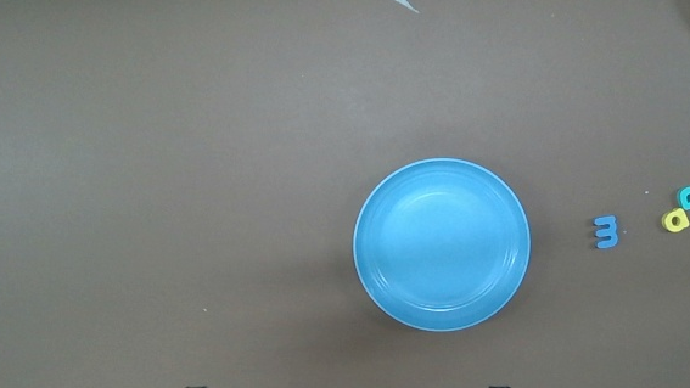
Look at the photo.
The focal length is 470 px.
<question>Need depth of the blue plate at (x=442, y=231) from the camera.</question>
<answer>543 millimetres</answer>
<question>How wide does the blue plate at (x=442, y=231) measure?</question>
<answer>198 millimetres</answer>
